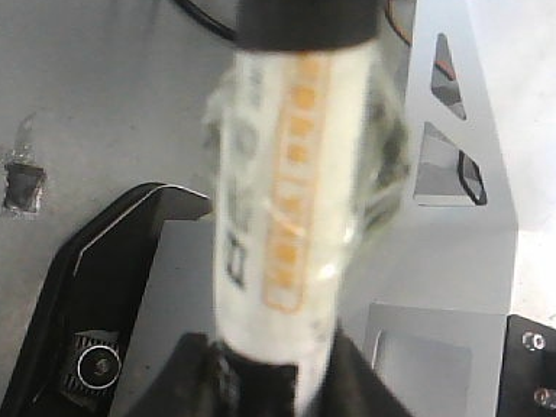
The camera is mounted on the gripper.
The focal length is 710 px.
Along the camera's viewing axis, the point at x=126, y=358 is 32.3 inches out.
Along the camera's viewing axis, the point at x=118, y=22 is 42.2 inches out.
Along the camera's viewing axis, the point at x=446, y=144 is 20.3 inches out.
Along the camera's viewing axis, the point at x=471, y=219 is 20.4 inches out.
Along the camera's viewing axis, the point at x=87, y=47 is 41.0 inches out.
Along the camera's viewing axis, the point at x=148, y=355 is 30.9 inches out.
